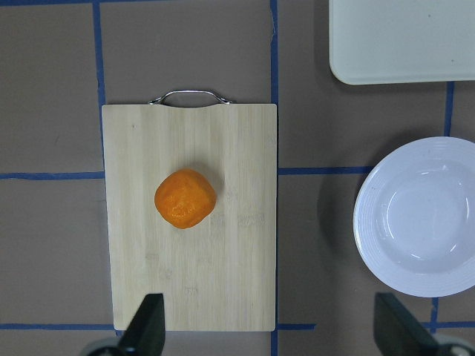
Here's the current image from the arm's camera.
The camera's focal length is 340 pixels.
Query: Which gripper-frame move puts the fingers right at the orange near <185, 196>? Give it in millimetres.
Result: left by 80 millimetres, up by 6 millimetres, forward by 263 millimetres
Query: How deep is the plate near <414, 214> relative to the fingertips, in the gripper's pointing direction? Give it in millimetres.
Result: 330 millimetres
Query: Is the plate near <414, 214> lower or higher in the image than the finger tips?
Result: higher
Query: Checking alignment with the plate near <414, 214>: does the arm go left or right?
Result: right
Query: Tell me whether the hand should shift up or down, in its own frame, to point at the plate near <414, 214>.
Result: down
